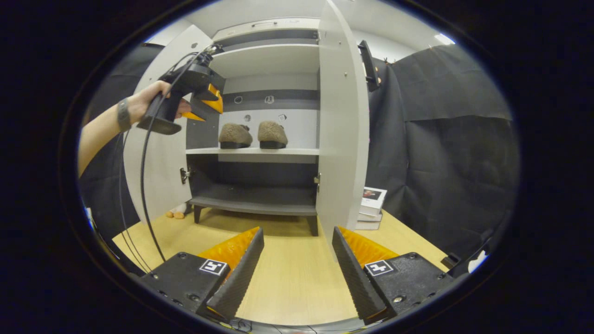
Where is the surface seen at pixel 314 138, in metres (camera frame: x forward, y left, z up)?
(0.669, -0.079, 0.169)

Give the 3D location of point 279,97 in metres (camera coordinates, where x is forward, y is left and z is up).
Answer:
(0.626, 0.089, 0.395)

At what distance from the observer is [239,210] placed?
405 millimetres

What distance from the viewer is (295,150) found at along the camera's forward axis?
40.1 centimetres

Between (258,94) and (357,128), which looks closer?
(357,128)

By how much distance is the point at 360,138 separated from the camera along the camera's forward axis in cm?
15.8

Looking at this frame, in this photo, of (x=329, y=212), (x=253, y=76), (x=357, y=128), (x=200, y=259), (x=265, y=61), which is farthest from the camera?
(x=253, y=76)

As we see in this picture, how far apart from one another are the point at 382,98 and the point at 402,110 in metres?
0.20

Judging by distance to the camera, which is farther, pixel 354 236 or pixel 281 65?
pixel 281 65

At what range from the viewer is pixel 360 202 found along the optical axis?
177 mm

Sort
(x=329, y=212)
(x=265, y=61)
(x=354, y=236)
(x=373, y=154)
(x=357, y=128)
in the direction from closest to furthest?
(x=354, y=236), (x=357, y=128), (x=329, y=212), (x=265, y=61), (x=373, y=154)

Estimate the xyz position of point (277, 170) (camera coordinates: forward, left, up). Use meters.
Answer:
(0.674, 0.094, 0.004)

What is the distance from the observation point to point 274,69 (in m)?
0.55

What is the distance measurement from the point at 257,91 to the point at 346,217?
725mm

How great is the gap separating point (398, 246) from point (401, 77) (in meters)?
1.32

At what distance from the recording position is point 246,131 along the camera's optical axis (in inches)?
17.53

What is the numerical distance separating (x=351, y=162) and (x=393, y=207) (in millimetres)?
1194

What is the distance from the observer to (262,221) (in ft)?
1.72

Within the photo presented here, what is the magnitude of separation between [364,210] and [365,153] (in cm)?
45.1

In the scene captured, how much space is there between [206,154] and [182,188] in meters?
0.22

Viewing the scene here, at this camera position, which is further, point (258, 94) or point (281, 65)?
point (258, 94)

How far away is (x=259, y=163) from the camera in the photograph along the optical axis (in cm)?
67.1

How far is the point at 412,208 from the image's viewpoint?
89.6cm
